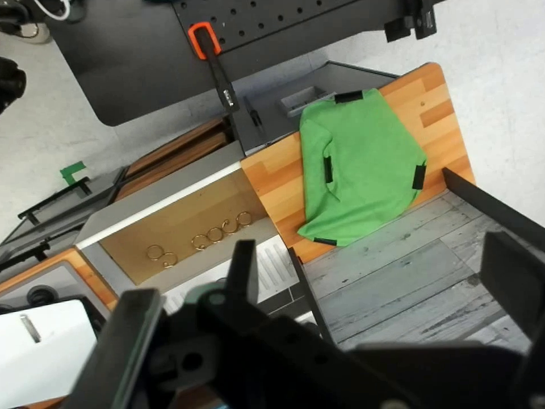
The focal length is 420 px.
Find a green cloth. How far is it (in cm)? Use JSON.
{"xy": [354, 132], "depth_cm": 73.8}
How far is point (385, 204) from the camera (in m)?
0.794
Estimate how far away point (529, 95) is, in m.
1.428
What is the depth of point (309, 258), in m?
0.823
